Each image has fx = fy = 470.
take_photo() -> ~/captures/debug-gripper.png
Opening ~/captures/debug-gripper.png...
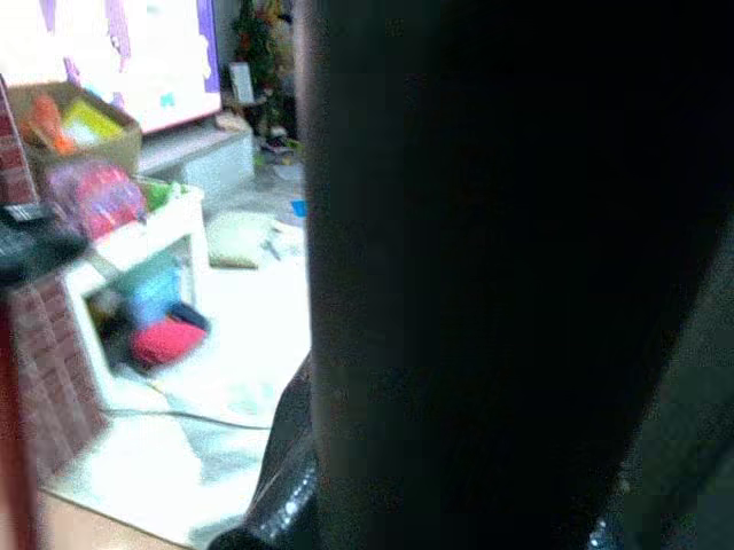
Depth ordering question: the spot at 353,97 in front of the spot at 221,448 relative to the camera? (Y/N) Y
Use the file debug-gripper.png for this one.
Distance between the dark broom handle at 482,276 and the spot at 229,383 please about 1.274 meters
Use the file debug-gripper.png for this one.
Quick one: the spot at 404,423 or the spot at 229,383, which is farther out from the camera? the spot at 229,383
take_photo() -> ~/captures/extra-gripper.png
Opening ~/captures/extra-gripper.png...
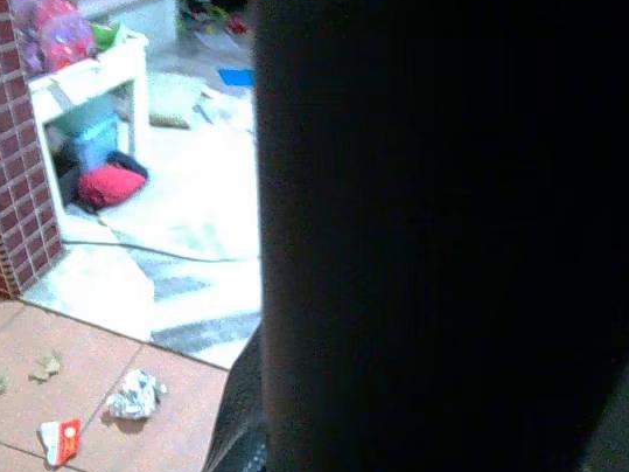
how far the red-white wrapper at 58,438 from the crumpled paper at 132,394 about 0.139 meters
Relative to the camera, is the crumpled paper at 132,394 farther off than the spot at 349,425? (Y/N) Y
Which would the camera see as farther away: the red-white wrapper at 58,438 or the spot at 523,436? the red-white wrapper at 58,438
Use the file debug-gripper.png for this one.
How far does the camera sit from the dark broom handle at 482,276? about 0.053 meters
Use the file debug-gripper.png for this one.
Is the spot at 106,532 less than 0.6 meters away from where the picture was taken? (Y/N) N
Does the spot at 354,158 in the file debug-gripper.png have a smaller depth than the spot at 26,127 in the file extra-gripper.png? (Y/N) Y
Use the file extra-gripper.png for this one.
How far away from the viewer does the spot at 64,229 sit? about 1.270 meters
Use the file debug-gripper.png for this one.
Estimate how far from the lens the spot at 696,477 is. about 0.476 meters
